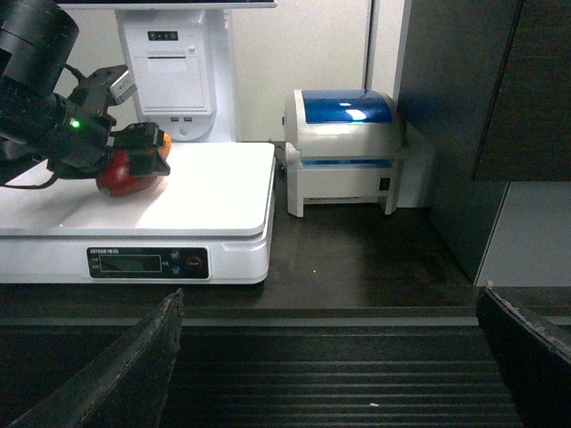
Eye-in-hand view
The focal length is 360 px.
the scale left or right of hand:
left
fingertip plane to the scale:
23.3 centimetres
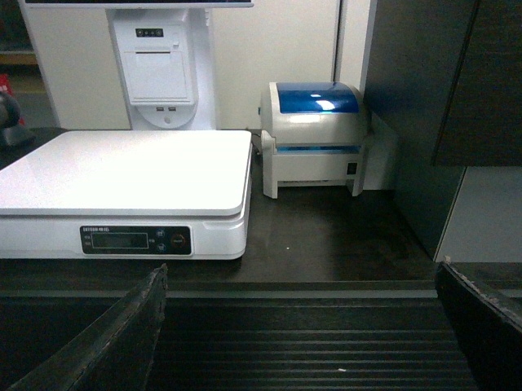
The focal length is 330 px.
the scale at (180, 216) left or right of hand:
left
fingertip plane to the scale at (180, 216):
24.2 centimetres
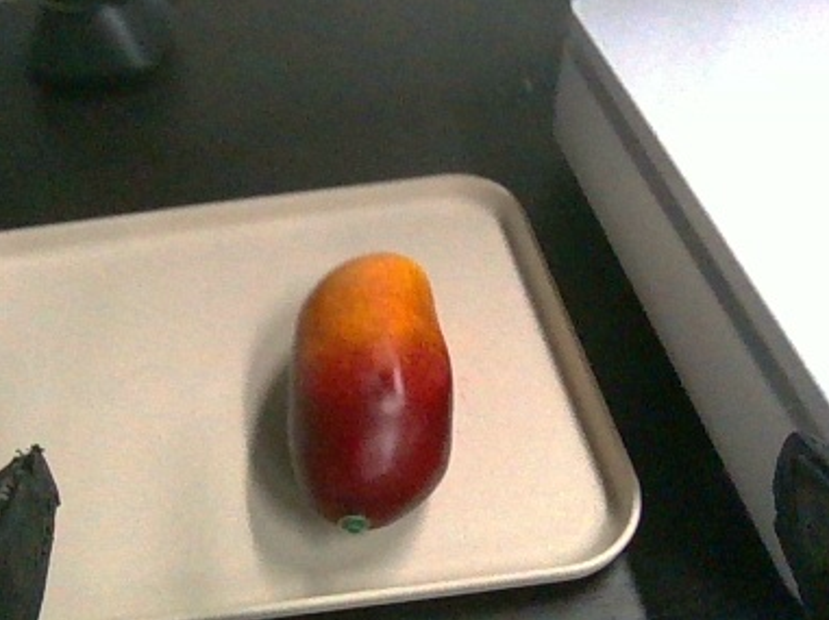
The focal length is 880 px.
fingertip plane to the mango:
16.6 centimetres
